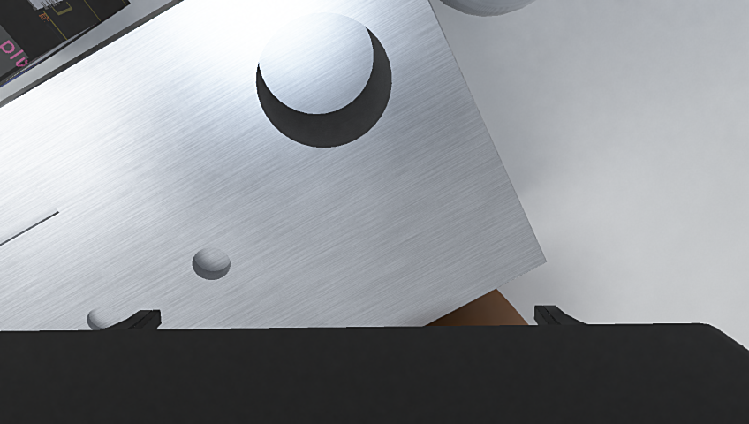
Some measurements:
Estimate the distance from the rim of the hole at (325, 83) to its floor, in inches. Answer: 1.6 inches
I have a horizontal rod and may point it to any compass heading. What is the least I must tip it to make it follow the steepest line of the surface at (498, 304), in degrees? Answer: 85°
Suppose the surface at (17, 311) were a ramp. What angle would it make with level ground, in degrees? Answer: 0°
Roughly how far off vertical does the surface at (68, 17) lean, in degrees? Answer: 0°
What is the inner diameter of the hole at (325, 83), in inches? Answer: 1.7 inches
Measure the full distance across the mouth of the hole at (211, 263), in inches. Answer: 0.5 inches
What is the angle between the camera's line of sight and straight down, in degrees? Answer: 27°
